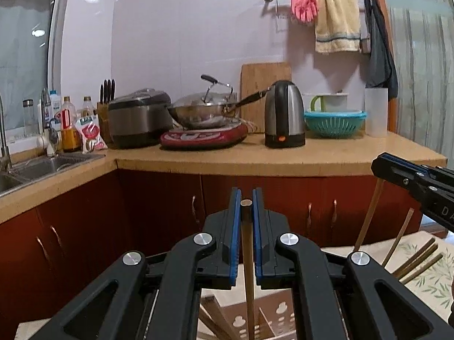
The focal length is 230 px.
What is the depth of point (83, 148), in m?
0.826
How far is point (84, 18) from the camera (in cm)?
102.3
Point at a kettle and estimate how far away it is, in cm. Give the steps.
Pixel: (284, 106)
Opposite edges: (284, 80), (285, 147)
Size in the image = sqrt((285 - 284)^2 + (147 - 80)^2) = 67 px
Physical size: about 22.3 cm
Distance from the camera = focal length * physical size / size in the image = 230 * 22.3 / 67 = 76.6 cm
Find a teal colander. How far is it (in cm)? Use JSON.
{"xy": [327, 124], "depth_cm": 85.4}
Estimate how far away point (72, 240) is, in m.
0.491
